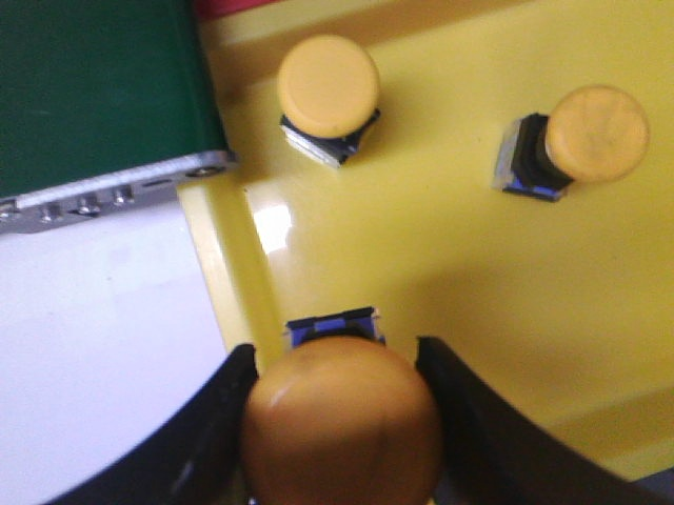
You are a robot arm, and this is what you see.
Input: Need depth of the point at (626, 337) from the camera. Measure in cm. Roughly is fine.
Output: About 26 cm
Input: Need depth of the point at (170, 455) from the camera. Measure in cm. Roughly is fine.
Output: About 7 cm
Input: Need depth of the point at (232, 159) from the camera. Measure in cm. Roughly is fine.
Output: About 20 cm
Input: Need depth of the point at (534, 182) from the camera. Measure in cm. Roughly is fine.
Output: About 23 cm
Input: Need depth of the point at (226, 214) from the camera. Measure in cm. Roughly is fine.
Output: About 24 cm
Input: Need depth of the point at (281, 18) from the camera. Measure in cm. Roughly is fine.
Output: About 24 cm
